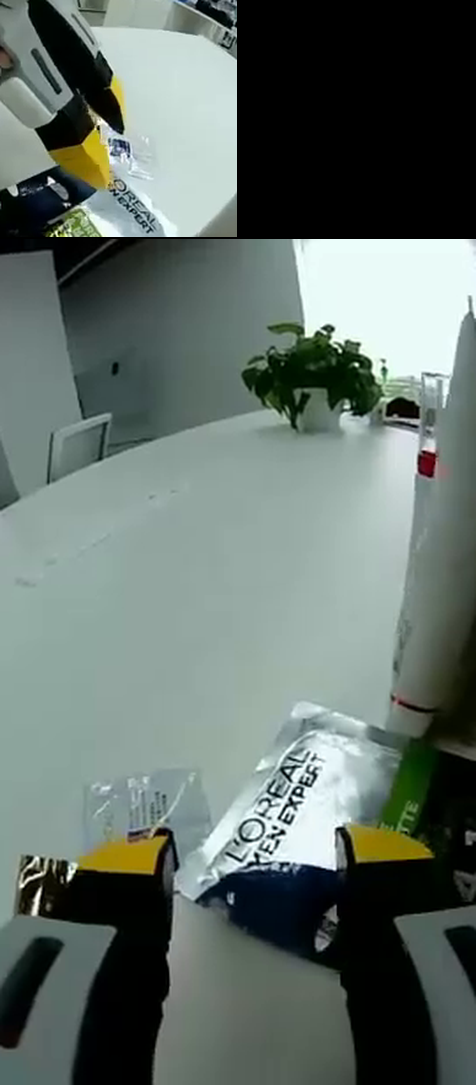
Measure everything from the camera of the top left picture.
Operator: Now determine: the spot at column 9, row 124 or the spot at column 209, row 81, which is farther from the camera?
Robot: The spot at column 209, row 81
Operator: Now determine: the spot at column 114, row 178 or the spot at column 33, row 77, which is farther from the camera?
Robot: The spot at column 114, row 178
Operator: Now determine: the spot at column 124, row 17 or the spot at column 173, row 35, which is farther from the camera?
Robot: The spot at column 124, row 17
